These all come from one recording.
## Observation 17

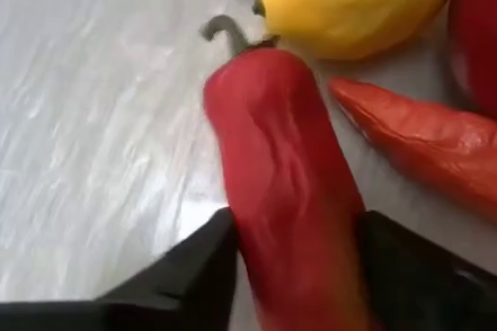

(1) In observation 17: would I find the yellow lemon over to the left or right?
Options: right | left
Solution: right
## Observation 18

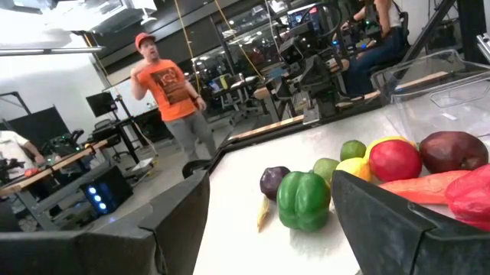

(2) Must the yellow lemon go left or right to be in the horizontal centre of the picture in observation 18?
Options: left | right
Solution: left
